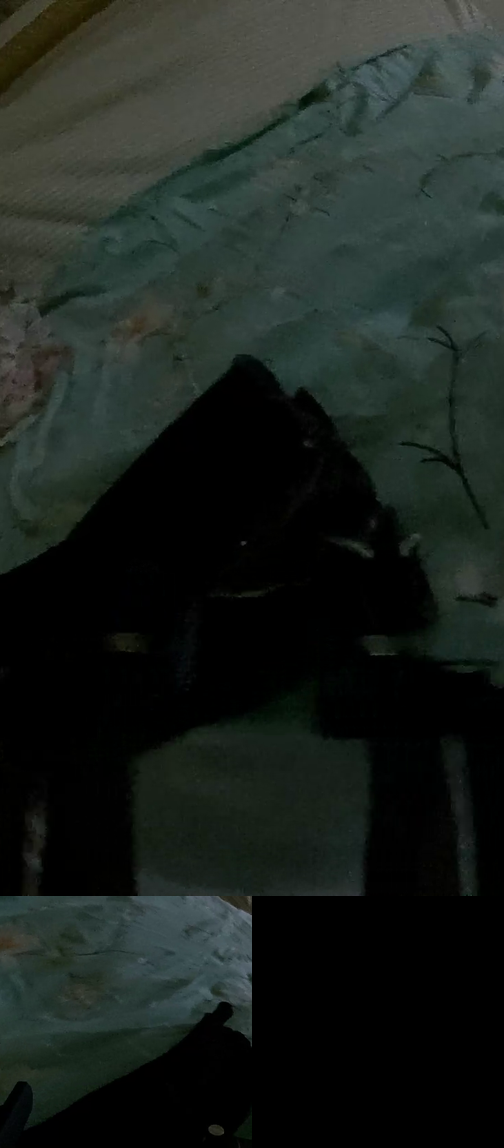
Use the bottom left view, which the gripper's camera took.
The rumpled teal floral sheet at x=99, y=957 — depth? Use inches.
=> Approximately 11.2 inches.
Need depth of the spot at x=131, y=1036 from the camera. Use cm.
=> Close to 22.3 centimetres.
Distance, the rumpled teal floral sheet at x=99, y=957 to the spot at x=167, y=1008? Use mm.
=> Close to 112 millimetres.
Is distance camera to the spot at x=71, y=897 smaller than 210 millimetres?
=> Nope.
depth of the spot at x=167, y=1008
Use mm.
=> It's roughly 251 millimetres from the lens.
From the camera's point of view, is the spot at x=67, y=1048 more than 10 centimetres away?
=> Yep.
